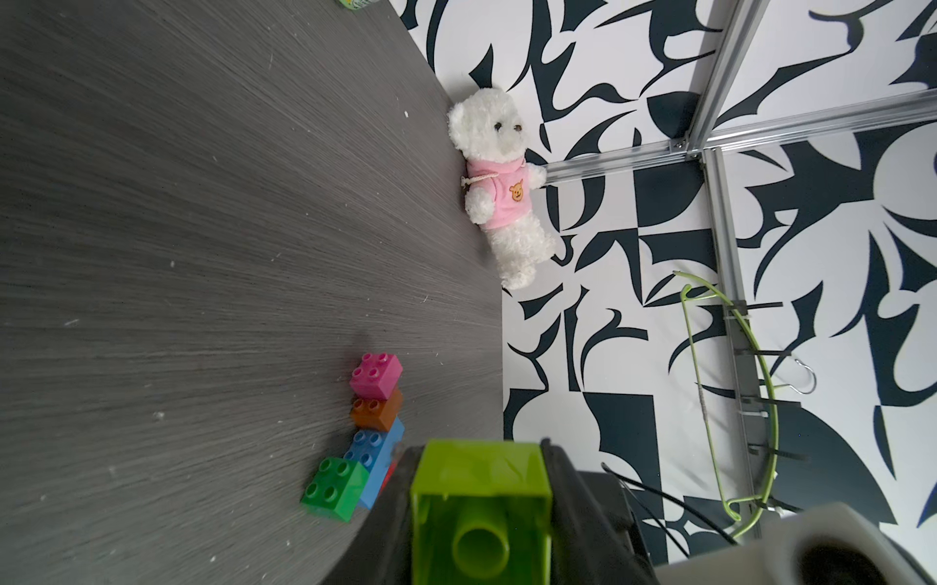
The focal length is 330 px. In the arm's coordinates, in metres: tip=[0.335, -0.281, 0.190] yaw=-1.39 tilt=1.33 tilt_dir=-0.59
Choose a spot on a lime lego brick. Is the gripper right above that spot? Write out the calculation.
Lime lego brick: at (481, 476)
Going straight down, the gripper lands at: (124, 440)
Offset right in the picture ≈ -0.019 m, ignoring height (the point only appears right of the landing spot because of the viewpoint)
Offset up in the picture ≈ 0.002 m
Picture right, in the arm's axes = (cos(yaw), sin(yaw)) = (cos(-1.39), sin(-1.39)) = (0.180, -0.984)
Picture up, in the arm's axes = (-sin(yaw), cos(yaw)) = (0.984, 0.180)
Move = offset right · picture right + offset up · picture up = -0.019 · (0.180, -0.984) + 0.002 · (0.984, 0.180) = (-0.001, 0.019) m
New position = tip + move = (0.335, -0.281) + (-0.001, 0.019) = (0.334, -0.262) m
Length of the move = √((-0.001)² + 0.019²) = 0.019 m
Lined up (within 0.02 m)? 0.019 < 0.02, so yes
